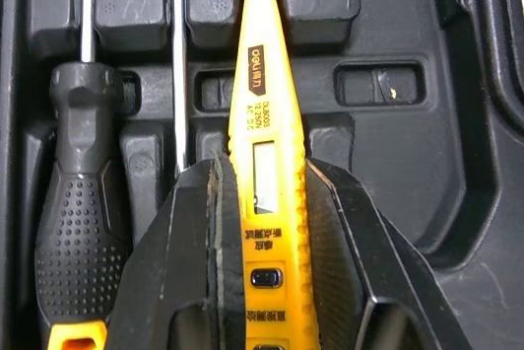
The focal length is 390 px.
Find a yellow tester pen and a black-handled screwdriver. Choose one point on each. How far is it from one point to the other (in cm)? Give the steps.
Yellow tester pen: pixel (256, 71), depth ~ 10.4 cm
Black-handled screwdriver: pixel (76, 230), depth ~ 10.2 cm
Difference in the image plane ~ 6.4 cm
Depth difference = 10.4 - 10.2 = 0.2 cm
Straight-line distance = sqrt(difference in the image plane**2 + depth difference**2) = sqrt(6.4**2 + 0.2**2) = 6.4 cm
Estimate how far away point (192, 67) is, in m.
0.13
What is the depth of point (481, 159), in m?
0.11
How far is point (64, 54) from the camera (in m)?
0.12
